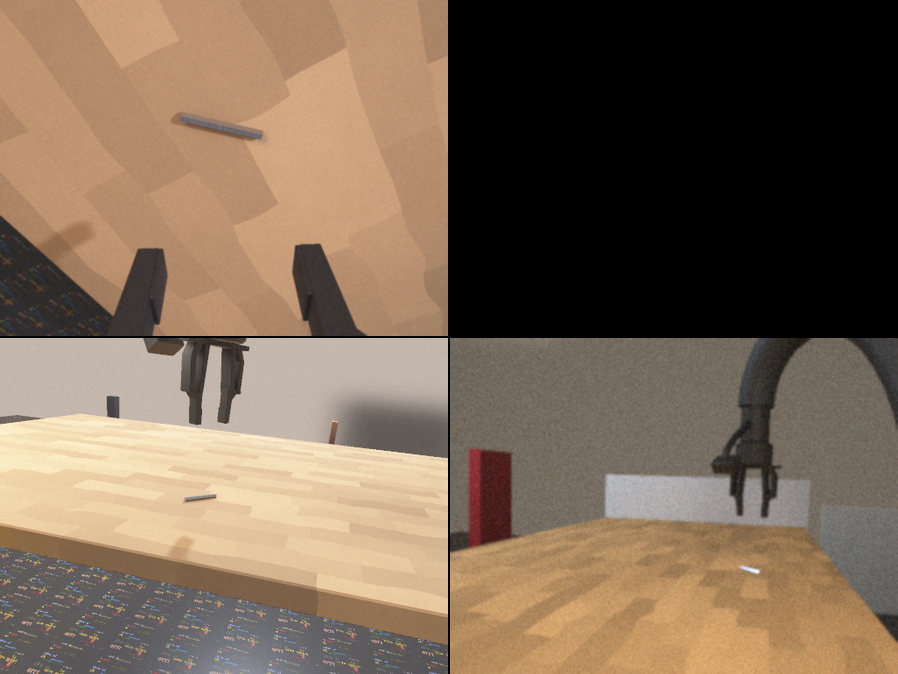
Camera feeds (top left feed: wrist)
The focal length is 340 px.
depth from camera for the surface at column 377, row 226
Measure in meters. The depth is 0.26 meters.
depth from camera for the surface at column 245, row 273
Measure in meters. The depth is 0.28 meters.
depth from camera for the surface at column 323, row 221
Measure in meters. The depth is 0.25 meters.
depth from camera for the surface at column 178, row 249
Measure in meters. The depth is 0.27 meters.
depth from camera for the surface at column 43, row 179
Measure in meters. The depth is 0.24 meters.
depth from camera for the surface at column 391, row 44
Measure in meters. The depth is 0.19 meters.
